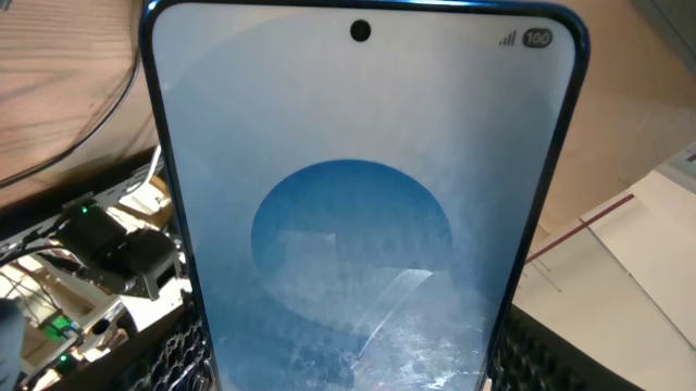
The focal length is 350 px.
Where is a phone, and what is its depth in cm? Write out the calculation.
Location: (363, 117)
Opposite edges: (173, 195), (544, 195)
Size in the image = 544 - 173 = 371 px
True size: about 7.9 cm
Distance from the camera = focal length * true size / size in the image = 350 * 7.9 / 371 = 7.5 cm
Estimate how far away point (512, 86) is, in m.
0.06
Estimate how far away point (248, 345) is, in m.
0.09
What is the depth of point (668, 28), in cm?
66.2
